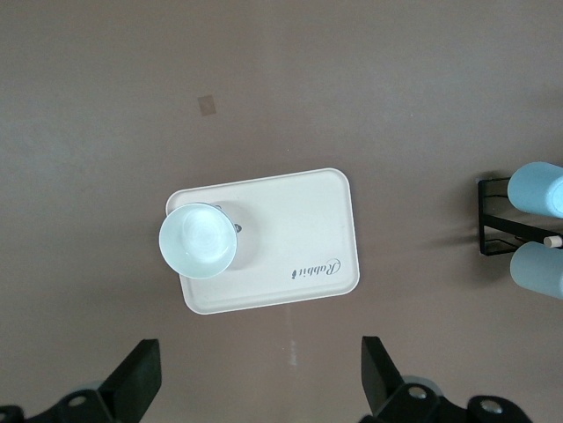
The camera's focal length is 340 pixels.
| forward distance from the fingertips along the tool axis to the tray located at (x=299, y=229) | 41.9 centimetres. |
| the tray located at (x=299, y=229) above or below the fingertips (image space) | Above. |
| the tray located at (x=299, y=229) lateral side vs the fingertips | Right. |
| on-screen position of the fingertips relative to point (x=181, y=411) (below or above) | Above. |
